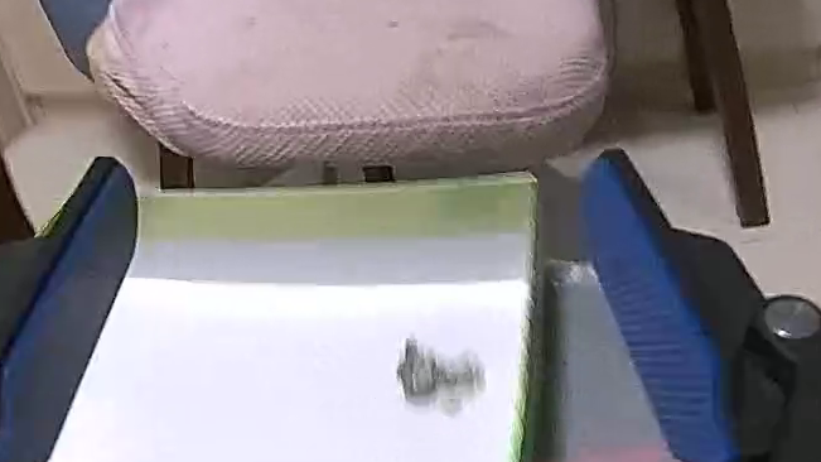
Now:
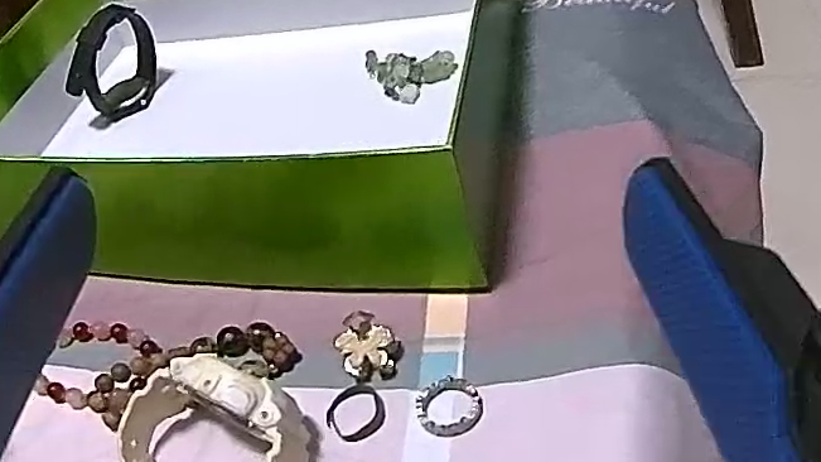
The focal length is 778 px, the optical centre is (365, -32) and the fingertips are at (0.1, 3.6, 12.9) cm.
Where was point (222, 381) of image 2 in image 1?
out of view
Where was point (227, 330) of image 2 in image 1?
out of view
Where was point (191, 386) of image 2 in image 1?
out of view
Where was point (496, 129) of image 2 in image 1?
[532, 451]
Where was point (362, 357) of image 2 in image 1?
out of view
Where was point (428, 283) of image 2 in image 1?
out of view
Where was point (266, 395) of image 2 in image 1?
out of view
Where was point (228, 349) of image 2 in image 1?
out of view
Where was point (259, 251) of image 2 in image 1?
out of view
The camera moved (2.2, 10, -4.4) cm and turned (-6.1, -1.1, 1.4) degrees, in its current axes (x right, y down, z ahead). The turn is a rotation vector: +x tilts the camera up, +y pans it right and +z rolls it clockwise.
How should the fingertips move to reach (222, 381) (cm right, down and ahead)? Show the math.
Match in image 1: out of view, so can't triangulate
Depth by eye ~ 21.9 cm
Right of the camera ~ -4.5 cm
Down from the camera ~ 13.1 cm
From the fingertips = (right, down, depth) - fingertips = (-4.5, 13.1, 21.9) - (0.1, 3.6, 12.9) = (-4.6, 9.5, 9.0) cm
Between the fingers? no
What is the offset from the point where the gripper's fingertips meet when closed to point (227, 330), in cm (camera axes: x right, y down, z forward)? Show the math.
Match in image 1: out of view, so can't triangulate
Depth by eye ~ 27.8 cm
Right of the camera ~ -5.4 cm
Down from the camera ~ 14.2 cm
From the fingertips = (right, down, depth) - fingertips = (-5.4, 14.2, 27.8) - (0.1, 3.6, 12.9) = (-5.5, 10.6, 14.9) cm
Between the fingers? no
